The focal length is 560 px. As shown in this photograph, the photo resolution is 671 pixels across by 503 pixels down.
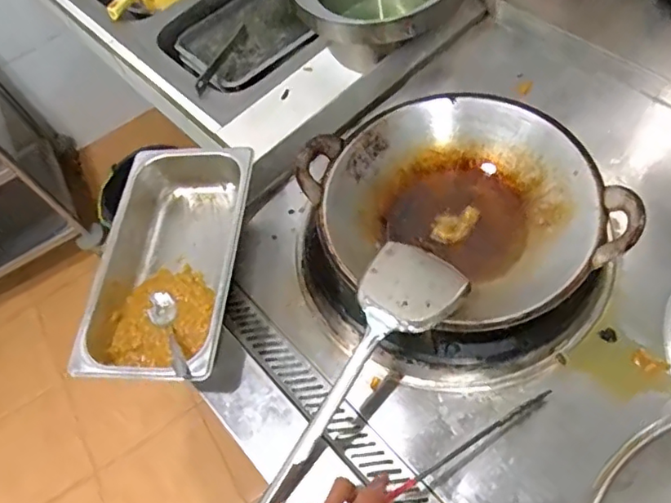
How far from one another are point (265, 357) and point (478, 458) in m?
0.286

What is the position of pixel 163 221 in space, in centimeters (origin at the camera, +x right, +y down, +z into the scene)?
(-25.0, -4.3, 81.7)

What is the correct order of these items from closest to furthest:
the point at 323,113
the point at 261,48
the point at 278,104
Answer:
the point at 323,113 < the point at 278,104 < the point at 261,48

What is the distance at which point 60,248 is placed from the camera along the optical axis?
5.485 ft

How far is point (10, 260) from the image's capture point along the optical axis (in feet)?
5.286

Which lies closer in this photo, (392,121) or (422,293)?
(422,293)

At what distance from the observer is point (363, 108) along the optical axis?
90.3 centimetres

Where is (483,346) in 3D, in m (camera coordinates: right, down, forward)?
(0.172, 0.110, 0.652)

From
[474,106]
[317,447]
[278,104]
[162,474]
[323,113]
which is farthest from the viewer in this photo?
[162,474]

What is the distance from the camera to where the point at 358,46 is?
3.181ft

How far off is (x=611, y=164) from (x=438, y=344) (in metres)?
0.519

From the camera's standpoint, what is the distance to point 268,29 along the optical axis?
3.992ft

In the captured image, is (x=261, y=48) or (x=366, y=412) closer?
(x=366, y=412)

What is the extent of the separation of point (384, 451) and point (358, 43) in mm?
666

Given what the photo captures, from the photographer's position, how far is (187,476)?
1.426 m

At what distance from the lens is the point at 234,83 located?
43.23 inches

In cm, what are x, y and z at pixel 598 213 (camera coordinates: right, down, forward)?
(30.6, -4.4, 65.3)

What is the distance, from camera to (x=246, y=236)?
830 mm

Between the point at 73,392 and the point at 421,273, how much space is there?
1.316 meters

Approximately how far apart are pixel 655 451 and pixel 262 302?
519 millimetres

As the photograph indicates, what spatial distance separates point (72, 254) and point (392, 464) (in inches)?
54.37

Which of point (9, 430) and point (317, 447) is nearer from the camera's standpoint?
point (317, 447)

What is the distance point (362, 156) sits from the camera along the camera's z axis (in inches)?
30.09
